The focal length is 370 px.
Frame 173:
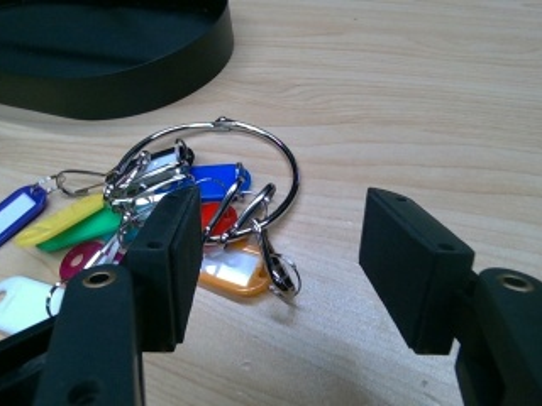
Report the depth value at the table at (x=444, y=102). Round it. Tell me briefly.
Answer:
About 21 cm from the camera.
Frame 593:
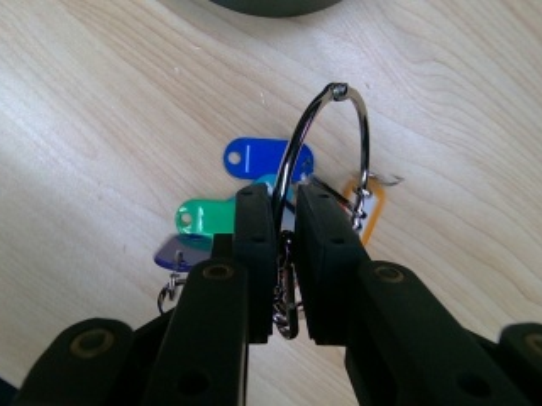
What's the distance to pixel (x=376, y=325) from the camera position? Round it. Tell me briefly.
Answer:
Roughly 6 cm.
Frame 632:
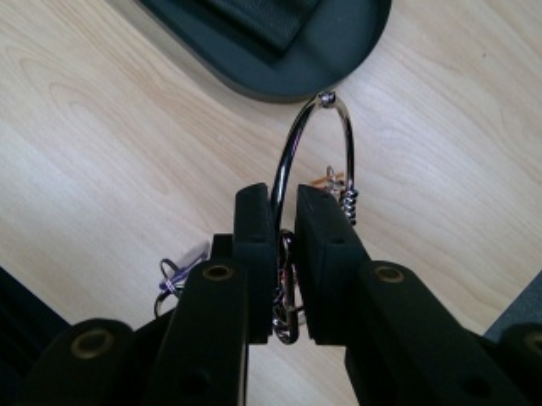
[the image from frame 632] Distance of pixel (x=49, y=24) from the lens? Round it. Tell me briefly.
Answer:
Approximately 28 cm.
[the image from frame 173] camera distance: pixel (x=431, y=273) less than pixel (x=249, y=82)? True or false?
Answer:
true
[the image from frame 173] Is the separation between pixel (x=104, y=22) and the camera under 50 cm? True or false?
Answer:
true
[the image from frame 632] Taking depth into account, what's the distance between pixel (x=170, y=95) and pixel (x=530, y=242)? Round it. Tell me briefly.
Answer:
My estimate is 32 cm.
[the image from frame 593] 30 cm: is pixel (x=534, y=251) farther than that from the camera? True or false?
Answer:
false
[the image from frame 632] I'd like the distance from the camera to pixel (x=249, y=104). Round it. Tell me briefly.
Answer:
I'd estimate 29 cm.
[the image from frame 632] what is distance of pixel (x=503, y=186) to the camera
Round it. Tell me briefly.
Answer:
Roughly 31 cm from the viewpoint.
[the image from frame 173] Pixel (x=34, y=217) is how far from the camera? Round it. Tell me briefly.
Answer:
Around 17 cm.
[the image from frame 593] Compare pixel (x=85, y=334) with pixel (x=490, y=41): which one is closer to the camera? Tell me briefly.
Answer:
It looks like pixel (x=85, y=334) is nearer.
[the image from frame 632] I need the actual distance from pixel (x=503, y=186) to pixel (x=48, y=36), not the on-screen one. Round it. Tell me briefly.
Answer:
39 cm
